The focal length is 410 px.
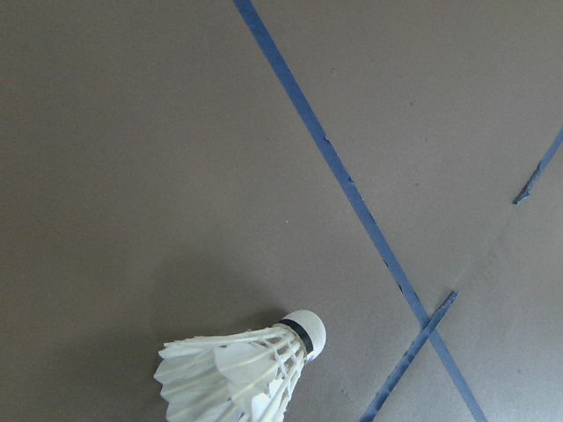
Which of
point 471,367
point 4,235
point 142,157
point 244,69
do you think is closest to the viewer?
point 4,235

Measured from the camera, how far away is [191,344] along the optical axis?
0.195 metres

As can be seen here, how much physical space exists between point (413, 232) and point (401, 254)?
19mm

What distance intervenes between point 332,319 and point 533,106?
0.293 m

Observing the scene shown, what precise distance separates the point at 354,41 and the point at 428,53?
0.239ft

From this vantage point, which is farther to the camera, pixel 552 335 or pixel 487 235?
pixel 552 335

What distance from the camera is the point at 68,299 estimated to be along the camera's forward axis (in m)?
0.180

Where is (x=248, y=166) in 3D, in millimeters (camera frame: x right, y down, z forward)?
(-18, -28, 226)

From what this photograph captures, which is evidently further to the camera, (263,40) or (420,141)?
(420,141)

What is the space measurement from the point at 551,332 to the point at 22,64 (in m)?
0.488

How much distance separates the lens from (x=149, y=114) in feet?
0.648

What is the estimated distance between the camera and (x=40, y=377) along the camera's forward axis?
175 millimetres

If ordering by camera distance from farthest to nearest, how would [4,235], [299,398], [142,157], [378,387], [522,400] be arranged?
[522,400]
[378,387]
[299,398]
[142,157]
[4,235]

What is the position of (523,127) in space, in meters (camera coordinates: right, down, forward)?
(0.222, -0.083, 0.378)

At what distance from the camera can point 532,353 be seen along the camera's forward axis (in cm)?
39.9

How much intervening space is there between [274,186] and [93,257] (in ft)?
0.330

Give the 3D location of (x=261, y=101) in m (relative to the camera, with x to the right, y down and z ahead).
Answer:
(-0.011, -0.065, 0.230)

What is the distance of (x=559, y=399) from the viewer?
432mm

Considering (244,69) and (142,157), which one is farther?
(244,69)

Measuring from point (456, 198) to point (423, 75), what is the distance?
3.89 inches

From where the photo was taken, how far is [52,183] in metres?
0.176

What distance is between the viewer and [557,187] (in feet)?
1.366

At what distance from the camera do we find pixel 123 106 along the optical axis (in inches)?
7.52
